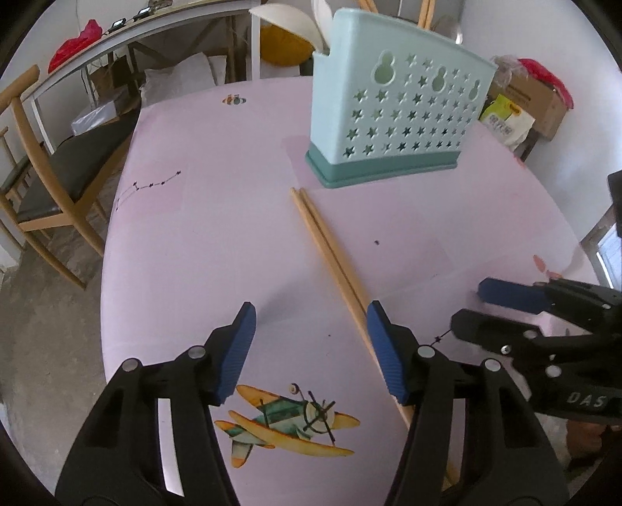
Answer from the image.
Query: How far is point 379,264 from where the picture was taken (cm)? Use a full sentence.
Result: The distance between the lens and point 379,264 is 15.7 cm.
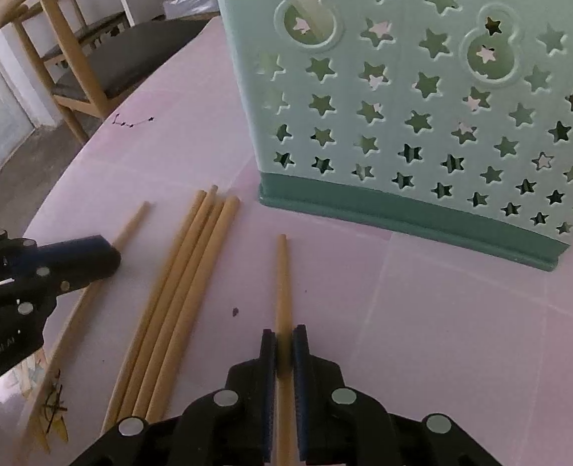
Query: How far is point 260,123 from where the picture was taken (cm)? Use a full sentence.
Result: The distance between the lens and point 260,123 is 12.8 cm.
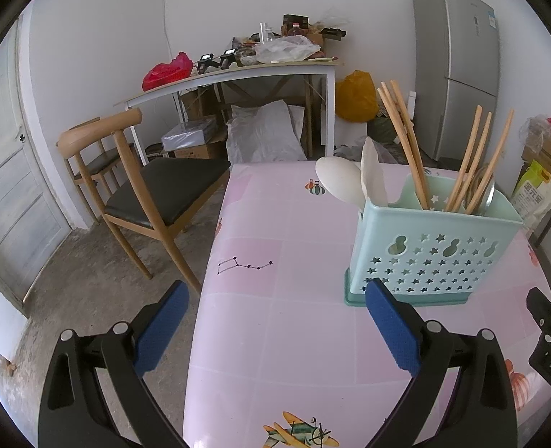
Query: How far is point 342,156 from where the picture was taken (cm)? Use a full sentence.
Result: The distance between the lens and point 342,156 is 126.6 cm.
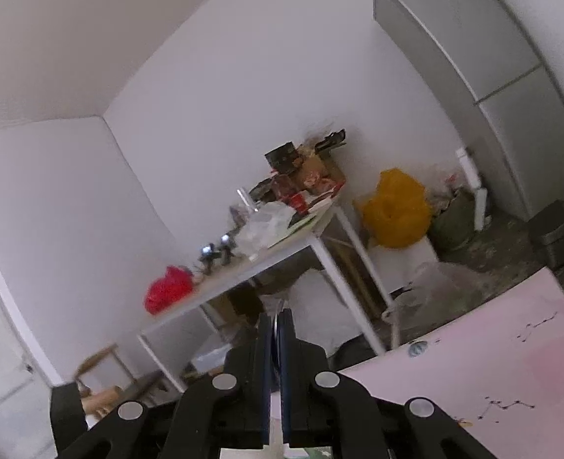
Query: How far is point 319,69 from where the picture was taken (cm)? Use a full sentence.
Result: The distance between the lens and point 319,69 is 199.1 cm.
